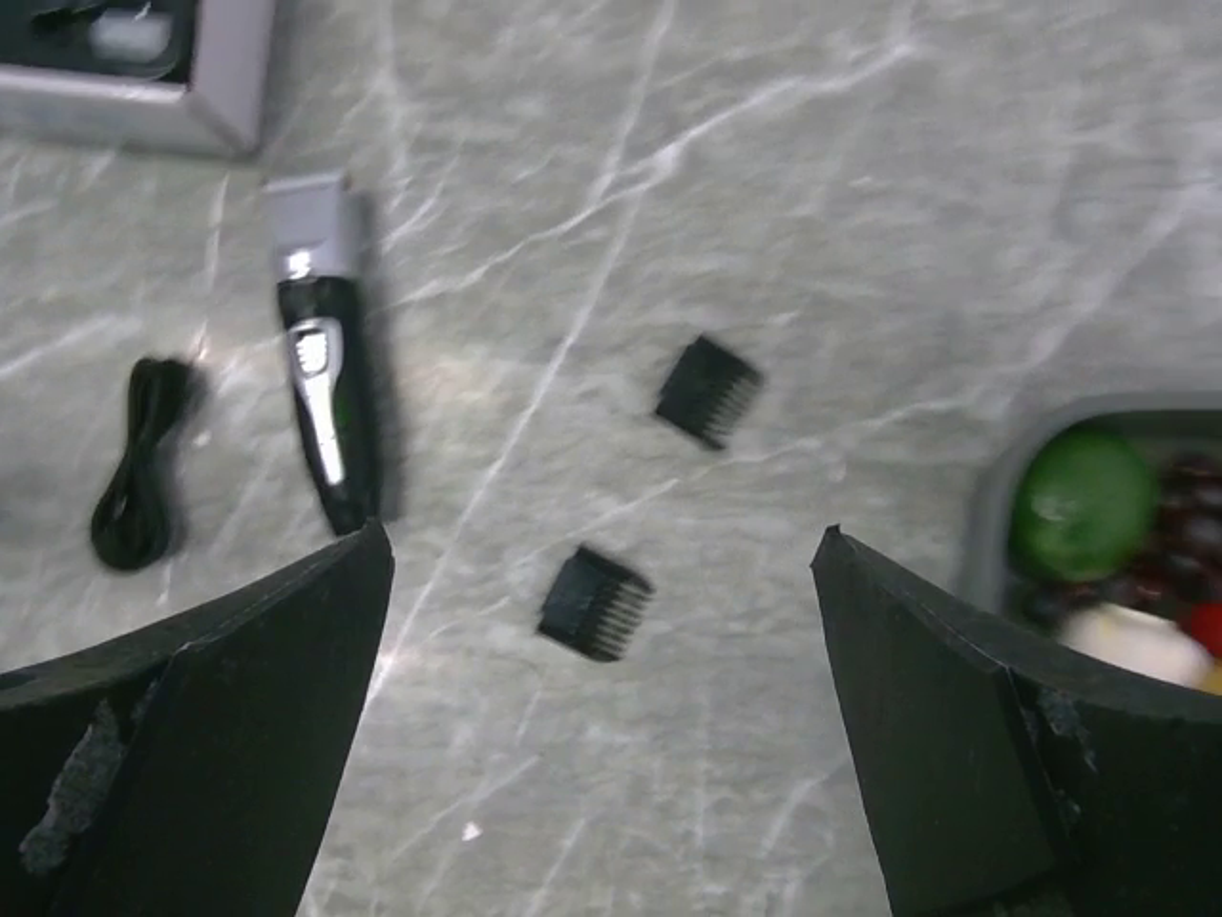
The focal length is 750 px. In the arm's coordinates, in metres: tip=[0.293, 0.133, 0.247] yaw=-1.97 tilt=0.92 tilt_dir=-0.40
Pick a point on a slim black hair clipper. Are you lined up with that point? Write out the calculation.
Slim black hair clipper: at (316, 209)
Where the gripper would land if lowered vertically: (622, 510)
Error right in the image ≈ -0.147 m
Error up in the image ≈ 0.145 m
Image right, in the arm's axes = (cos(yaw), sin(yaw)) = (cos(-1.97), sin(-1.97)) = (-0.389, -0.921)
Image up, in the arm's axes = (-sin(yaw), cos(yaw)) = (0.921, -0.389)
Move = error right * image right + error up * image up = -0.147 * (-0.389, -0.921) + 0.145 * (0.921, -0.389) = (0.191, 0.079) m
New position = tip + move = (0.293, 0.133) + (0.191, 0.079) = (0.484, 0.212) m
Length of the move = sqrt(0.191^2 + 0.079^2) = 0.207 m
Lined up (within 0.02 m)? 0.207 >= 0.02, so no
